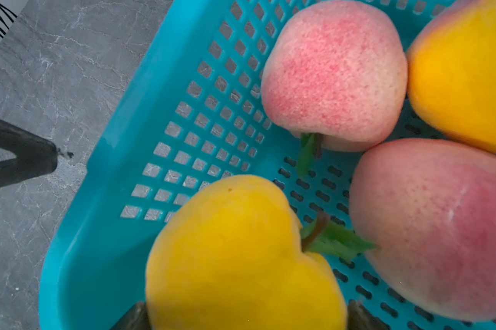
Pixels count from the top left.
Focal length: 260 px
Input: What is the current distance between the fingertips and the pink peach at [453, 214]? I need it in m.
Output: Approximately 0.08 metres.
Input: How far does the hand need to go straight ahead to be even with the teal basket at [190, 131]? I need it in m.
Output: 0.06 metres along the approach axis.
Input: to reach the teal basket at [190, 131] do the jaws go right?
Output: No.
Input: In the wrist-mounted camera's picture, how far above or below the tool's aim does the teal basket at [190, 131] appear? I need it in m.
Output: That's 0.03 metres up, gripper frame.
